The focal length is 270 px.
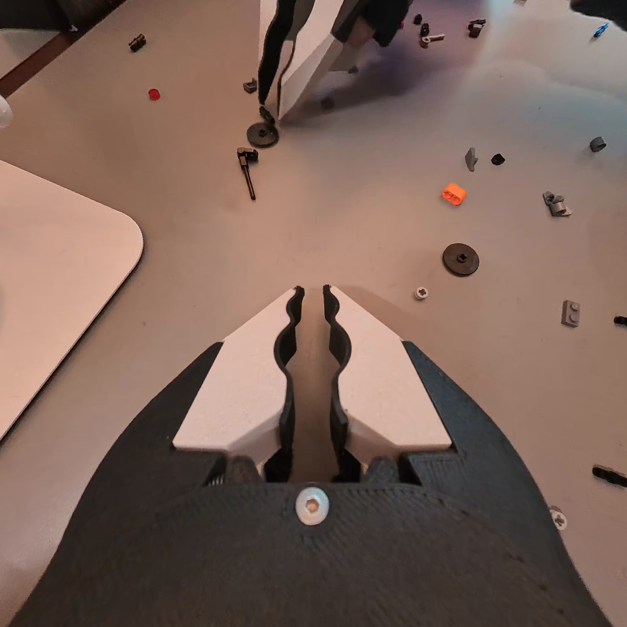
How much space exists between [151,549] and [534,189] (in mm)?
286

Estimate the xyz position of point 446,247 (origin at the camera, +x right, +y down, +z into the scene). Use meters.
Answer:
(0.092, -0.045, 0.187)

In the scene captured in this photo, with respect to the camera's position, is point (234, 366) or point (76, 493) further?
point (76, 493)

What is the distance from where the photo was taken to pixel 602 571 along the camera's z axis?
128mm

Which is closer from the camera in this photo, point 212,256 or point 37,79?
point 212,256

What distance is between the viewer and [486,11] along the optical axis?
0.284 m

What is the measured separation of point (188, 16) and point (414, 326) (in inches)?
13.87

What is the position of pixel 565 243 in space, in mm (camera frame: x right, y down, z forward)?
(177, -49, 192)

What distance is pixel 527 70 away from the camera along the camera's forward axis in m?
0.255

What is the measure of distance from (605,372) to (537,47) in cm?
31.4

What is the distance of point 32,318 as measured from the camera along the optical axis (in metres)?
0.156

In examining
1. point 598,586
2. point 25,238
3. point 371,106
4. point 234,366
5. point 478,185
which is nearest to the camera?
point 234,366

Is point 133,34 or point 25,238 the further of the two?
point 133,34

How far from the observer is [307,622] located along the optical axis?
0.120ft

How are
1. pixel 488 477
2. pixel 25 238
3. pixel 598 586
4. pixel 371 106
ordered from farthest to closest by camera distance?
pixel 371 106 → pixel 25 238 → pixel 598 586 → pixel 488 477

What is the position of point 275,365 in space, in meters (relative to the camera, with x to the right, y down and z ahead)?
(-0.012, 0.016, 0.084)

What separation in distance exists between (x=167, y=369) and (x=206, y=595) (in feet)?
0.433

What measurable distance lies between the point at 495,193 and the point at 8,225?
1.095 feet

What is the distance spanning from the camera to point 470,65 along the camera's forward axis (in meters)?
0.253

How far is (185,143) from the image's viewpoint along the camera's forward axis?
8.22 inches

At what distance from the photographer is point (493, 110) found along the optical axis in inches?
9.24

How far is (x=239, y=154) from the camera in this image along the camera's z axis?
0.198m

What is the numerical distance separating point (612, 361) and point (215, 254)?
25.5cm
